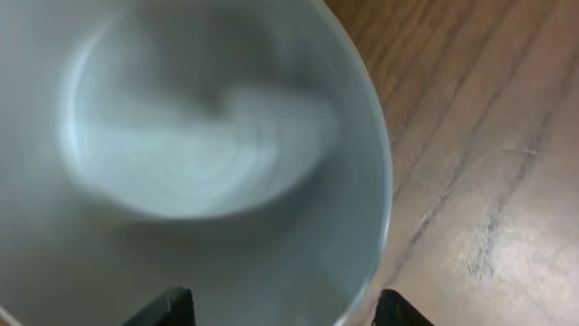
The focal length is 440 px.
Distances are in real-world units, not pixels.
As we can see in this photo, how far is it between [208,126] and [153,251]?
50 mm

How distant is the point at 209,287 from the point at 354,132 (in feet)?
0.231

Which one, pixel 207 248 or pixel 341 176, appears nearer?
pixel 341 176

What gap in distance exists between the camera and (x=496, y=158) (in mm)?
132

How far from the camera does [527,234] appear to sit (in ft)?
0.452

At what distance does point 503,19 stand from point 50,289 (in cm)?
15.2

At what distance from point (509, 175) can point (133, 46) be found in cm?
12.3

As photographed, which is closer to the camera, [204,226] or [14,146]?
[14,146]

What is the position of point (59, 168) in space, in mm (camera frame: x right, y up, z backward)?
(-78, -2, -146)

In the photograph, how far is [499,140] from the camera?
0.130m

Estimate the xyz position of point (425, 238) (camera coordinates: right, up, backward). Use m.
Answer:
(0.044, -0.025, -0.143)

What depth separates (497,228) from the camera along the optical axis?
0.454 feet

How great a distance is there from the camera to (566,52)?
120 millimetres

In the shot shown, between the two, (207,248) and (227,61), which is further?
(207,248)

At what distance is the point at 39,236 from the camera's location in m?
0.134

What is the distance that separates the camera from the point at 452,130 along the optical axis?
131mm

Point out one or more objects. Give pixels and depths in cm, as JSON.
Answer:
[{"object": "grey bowl", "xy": [123, 128], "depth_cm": 14.5}]

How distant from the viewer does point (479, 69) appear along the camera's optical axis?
0.125 meters
